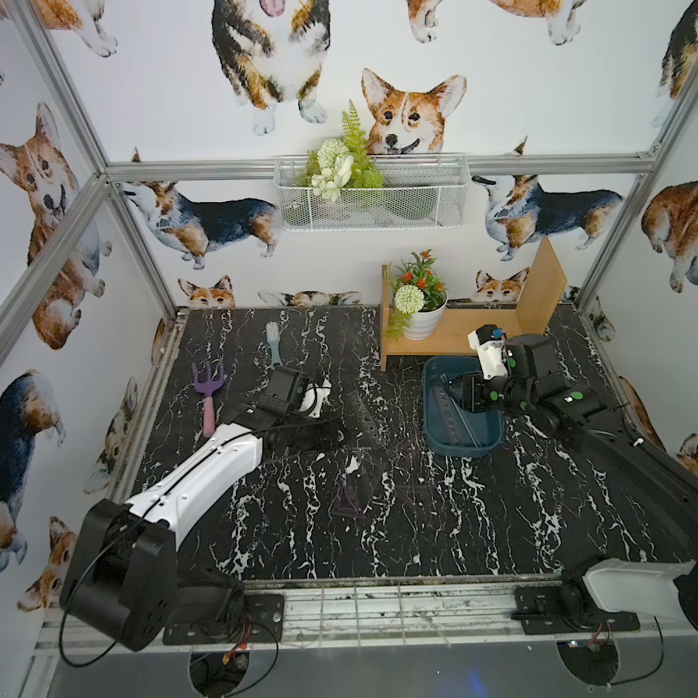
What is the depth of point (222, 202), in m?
1.013
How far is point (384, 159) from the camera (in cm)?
94.8
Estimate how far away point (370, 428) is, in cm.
99.3
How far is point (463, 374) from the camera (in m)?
0.745
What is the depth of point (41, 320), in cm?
75.3
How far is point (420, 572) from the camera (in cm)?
80.5
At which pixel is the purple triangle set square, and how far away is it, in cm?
(346, 504), 88.5 cm
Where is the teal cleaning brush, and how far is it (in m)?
(273, 328), 1.190 m
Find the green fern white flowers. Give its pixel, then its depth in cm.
(335, 165), 81.4 cm
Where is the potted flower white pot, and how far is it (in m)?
(419, 299), 0.934 m
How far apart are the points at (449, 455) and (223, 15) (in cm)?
93.8
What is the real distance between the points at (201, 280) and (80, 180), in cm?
37.3
